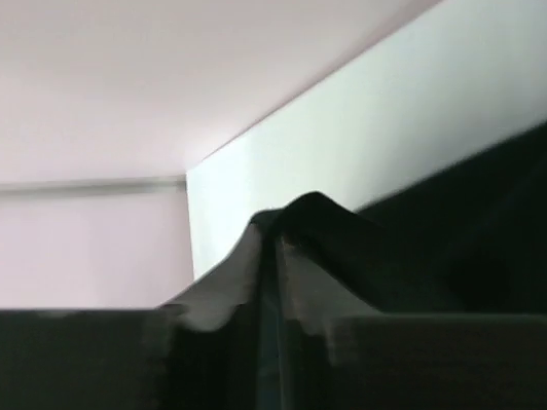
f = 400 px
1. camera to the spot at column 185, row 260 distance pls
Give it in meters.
That's 0.839 meters.
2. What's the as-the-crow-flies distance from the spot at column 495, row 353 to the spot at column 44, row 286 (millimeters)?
857 millimeters
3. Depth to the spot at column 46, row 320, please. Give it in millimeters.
About 36 millimeters from the camera.
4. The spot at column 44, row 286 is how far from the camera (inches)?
Maybe 29.1 inches.
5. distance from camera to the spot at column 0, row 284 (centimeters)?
It's roughly 71.3 centimeters from the lens.
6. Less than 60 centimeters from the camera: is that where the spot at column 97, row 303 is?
no
